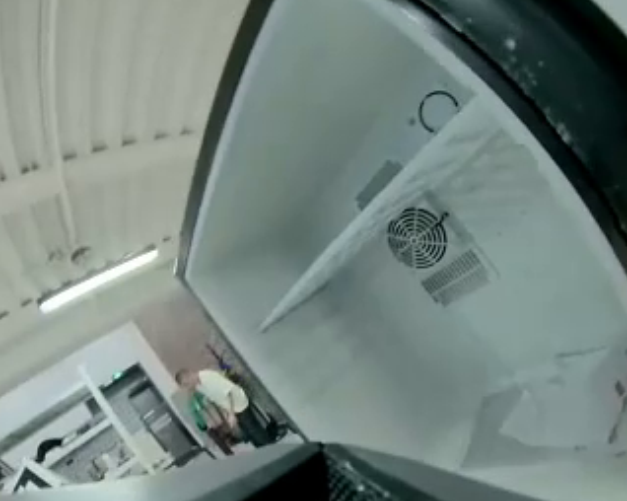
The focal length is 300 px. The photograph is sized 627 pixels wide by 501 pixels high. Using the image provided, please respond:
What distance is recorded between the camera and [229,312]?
436 mm

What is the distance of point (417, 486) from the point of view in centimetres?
5.9

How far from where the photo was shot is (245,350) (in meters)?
0.42

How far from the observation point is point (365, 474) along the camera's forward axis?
66 millimetres

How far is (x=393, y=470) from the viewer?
6.8cm

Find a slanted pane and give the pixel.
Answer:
(377,235)

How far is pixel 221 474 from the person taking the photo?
6.7 cm
